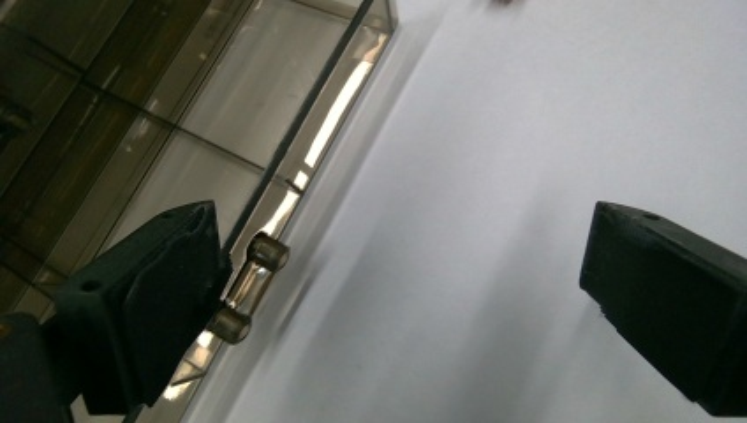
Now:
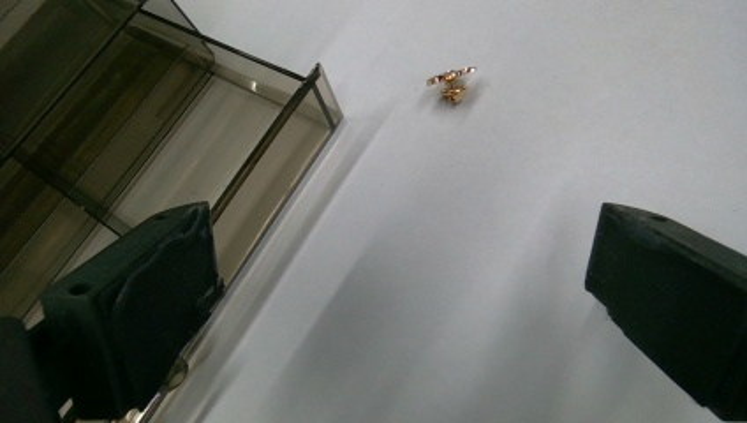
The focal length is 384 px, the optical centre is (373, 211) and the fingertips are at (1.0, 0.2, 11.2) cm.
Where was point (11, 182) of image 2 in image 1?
[69, 99]
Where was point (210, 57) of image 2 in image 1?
out of view
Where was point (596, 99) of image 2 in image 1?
out of view
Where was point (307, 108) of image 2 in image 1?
[369, 18]
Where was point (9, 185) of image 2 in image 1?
[68, 101]
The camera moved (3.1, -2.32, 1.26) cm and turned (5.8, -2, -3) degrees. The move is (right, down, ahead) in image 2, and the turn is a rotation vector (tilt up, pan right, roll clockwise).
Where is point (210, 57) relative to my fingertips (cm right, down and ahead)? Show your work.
Same point in image 1: out of view, so can't triangulate
Estimated depth ≈ 16.4 cm
Right of the camera = (x - centre x) · depth / focal length = (210 - 373) · 16.4 / 384 = -7.0 cm
Down from the camera = (y - centre y) · depth / focal length = (57 - 211) · 16.4 / 384 = -6.6 cm
From the fingertips = (right, down, depth) - fingertips = (-7.0, -6.6, 16.4) - (1.0, 0.2, 11.2) = (-8.0, -6.8, 5.2) cm
Would closing now pinch that exact spot? no
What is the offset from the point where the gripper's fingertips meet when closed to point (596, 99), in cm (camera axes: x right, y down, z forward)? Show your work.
Same point in image 1: out of view, so can't triangulate
Estimated depth ≈ 13.1 cm
Right of the camera = (x - centre x) · depth / focal length = (596 - 373) · 13.1 / 384 = 7.6 cm
Down from the camera = (y - centre y) · depth / focal length = (99 - 211) · 13.1 / 384 = -3.8 cm
From the fingertips = (right, down, depth) - fingertips = (7.6, -3.8, 13.1) - (1.0, 0.2, 11.2) = (6.6, -4.0, 1.9) cm
Would closing now pinch that exact spot? no
